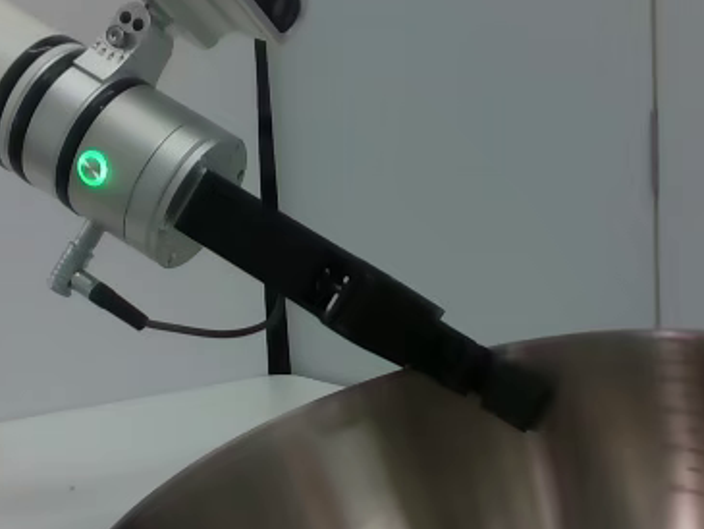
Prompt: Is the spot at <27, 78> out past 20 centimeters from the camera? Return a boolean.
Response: true

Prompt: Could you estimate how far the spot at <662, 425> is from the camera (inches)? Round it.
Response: Looks like 16 inches.

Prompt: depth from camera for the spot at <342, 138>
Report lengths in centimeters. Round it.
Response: I'd say 91 centimeters.

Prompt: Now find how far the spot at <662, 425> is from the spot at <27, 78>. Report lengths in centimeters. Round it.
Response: Around 26 centimeters, point to point.

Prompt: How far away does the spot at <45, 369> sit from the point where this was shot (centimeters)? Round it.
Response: It's 89 centimeters away.

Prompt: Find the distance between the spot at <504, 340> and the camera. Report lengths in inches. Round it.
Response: It's about 31 inches away.

